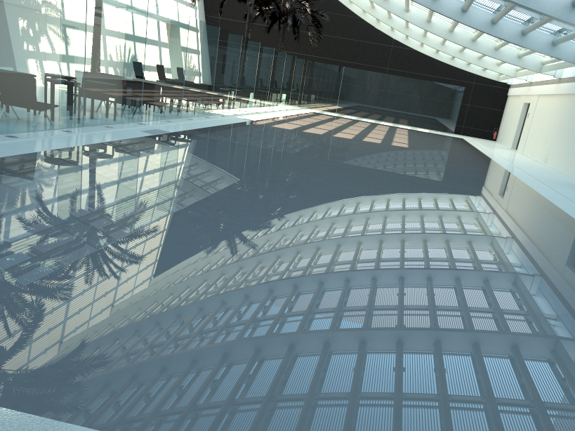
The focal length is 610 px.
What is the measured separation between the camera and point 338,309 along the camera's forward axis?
184 inches

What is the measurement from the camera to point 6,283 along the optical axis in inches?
164

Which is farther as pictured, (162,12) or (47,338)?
(162,12)

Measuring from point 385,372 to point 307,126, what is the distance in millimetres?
21179

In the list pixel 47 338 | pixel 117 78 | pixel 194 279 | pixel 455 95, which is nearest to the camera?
pixel 47 338

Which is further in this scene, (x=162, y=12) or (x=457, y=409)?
(x=162, y=12)

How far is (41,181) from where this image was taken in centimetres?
744

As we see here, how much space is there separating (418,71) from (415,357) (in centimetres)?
3620

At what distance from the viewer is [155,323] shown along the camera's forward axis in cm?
388

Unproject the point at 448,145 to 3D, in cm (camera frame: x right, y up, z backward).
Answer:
(693, 293, -2707)

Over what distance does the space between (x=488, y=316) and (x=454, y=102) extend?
33.6 meters

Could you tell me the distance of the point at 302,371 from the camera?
3517 millimetres

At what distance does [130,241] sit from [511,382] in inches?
137

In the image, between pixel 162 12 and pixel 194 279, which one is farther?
pixel 162 12

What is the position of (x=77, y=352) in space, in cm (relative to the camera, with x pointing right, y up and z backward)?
(-117, -75, -334)

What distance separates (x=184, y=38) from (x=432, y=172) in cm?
756

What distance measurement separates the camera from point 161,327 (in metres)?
3.83

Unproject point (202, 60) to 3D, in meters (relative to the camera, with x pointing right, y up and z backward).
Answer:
(-2.51, 4.49, -19.22)

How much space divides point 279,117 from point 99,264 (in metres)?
22.3

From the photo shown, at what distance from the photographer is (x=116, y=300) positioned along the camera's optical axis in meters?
4.16

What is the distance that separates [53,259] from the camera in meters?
4.80

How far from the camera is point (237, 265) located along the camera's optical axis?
538 centimetres

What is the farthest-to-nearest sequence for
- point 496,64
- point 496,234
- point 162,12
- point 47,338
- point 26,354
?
point 496,64, point 162,12, point 496,234, point 47,338, point 26,354
